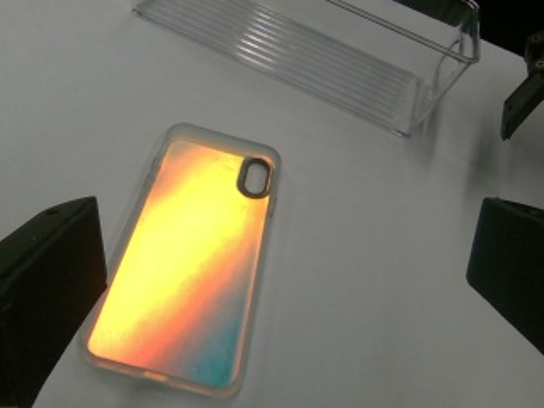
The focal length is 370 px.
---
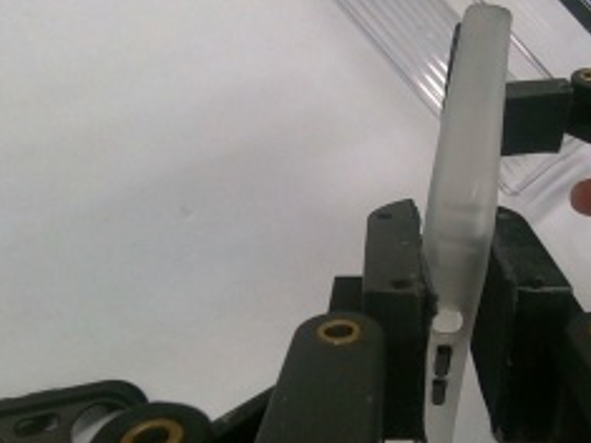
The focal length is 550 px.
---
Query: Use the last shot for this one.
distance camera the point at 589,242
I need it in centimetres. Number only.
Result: 32.2
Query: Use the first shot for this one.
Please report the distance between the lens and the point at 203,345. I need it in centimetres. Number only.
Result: 17.0
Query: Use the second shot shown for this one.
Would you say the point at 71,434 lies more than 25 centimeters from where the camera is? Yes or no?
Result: no
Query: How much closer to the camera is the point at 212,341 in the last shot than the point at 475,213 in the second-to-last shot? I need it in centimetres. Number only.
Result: 4.5
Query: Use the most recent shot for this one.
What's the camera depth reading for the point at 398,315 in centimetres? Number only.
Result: 7.7
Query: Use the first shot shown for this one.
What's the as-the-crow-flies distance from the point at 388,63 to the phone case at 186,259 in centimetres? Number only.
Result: 27.2
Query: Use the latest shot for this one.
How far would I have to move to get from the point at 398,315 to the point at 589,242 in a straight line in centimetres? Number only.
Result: 30.0
